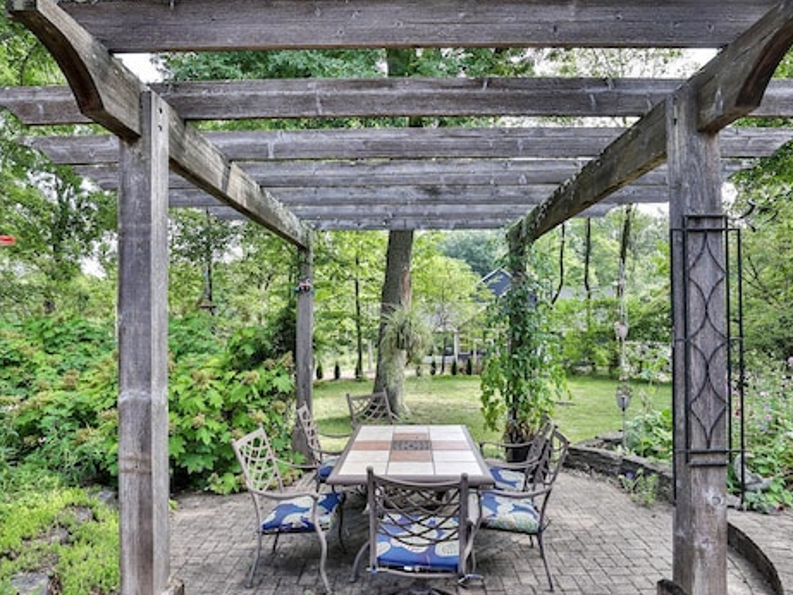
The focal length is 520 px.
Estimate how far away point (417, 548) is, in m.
2.492
